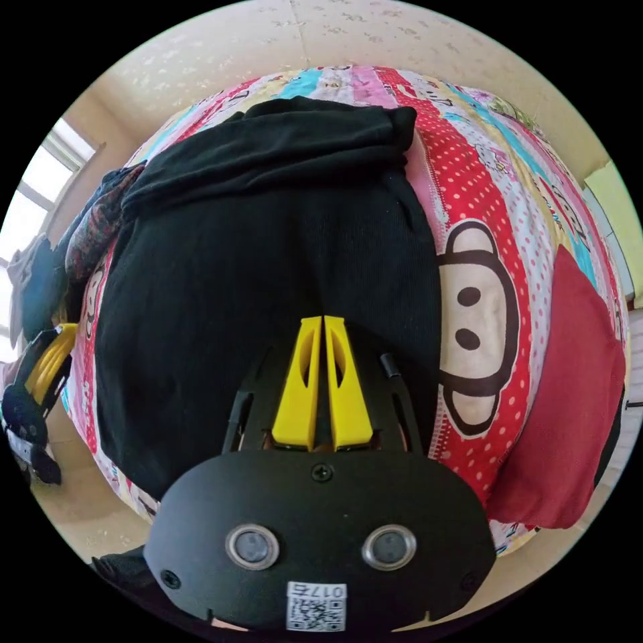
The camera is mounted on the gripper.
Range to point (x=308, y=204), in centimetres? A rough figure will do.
17 centimetres.
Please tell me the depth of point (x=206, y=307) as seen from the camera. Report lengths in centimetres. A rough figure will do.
16 centimetres.
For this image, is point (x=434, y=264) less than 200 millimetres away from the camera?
Yes.
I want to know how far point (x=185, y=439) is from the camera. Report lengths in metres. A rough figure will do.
0.14 metres.
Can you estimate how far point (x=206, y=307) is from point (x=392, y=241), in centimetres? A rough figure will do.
18 centimetres.
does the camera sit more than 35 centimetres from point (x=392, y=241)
No.
